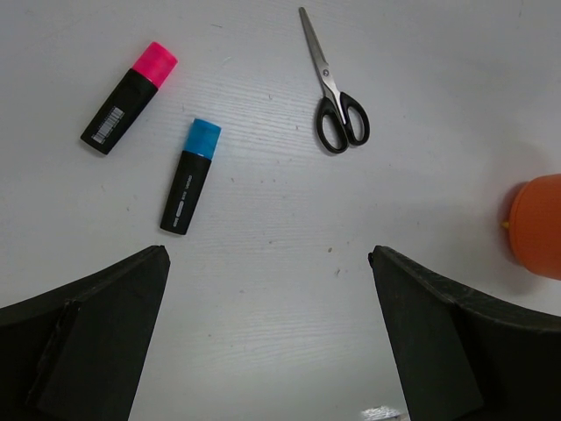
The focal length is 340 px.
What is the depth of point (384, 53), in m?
0.401
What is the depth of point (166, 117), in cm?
30.9
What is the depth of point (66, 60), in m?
0.278
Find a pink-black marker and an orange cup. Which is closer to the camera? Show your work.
Pink-black marker: at (137, 88), depth: about 28.5 cm
Orange cup: at (535, 219), depth: about 43.5 cm
Comparison: 28.5 < 43.5
Closer: pink-black marker
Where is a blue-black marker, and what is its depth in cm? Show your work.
Position in the image: (195, 160)
Endpoints: (171, 232), (208, 122)
Apparent span = sqrt((208 - 171)^2 + (232 - 122)^2) = 116 px
Real span: about 10.4 cm
Depth = focal length * real span / apparent span = 340 * 10.4 / 116 = 30.5 cm
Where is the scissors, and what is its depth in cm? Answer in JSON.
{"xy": [336, 103], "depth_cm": 37.1}
